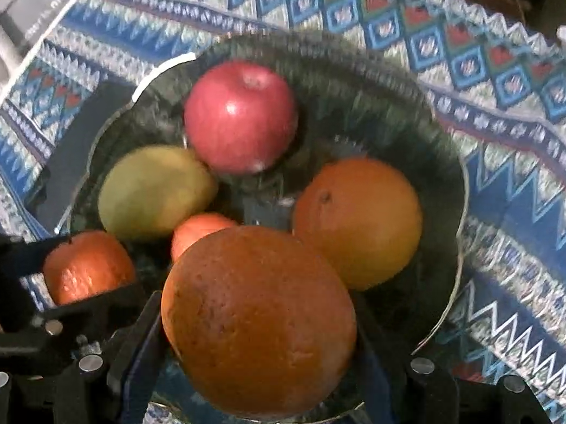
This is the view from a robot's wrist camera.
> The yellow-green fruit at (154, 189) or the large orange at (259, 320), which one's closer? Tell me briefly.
That's the large orange.
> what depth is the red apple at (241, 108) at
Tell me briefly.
About 18 centimetres.
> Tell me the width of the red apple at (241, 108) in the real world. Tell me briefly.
I'd estimate 7 centimetres.
